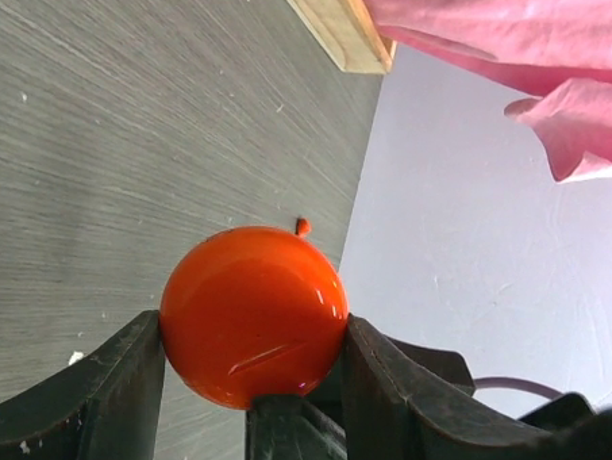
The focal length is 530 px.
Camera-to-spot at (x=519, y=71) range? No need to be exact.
490 millimetres
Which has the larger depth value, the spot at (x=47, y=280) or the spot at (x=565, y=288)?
the spot at (x=565, y=288)
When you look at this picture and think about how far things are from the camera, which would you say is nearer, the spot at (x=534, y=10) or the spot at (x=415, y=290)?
the spot at (x=534, y=10)
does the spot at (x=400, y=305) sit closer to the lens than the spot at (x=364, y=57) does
no
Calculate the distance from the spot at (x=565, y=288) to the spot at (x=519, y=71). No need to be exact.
348 millimetres
